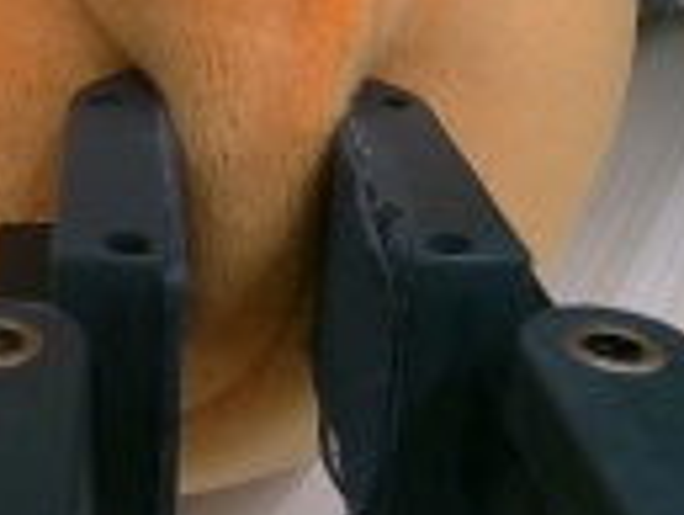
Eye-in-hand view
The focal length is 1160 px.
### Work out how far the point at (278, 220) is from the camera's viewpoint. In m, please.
Around 0.099 m

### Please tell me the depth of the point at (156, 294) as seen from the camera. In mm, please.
Around 75 mm

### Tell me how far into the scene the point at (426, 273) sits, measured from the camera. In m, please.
Around 0.078 m

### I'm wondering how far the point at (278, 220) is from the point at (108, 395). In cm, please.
Around 2.7 cm

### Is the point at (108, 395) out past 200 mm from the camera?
Nope

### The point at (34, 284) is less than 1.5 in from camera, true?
Nope

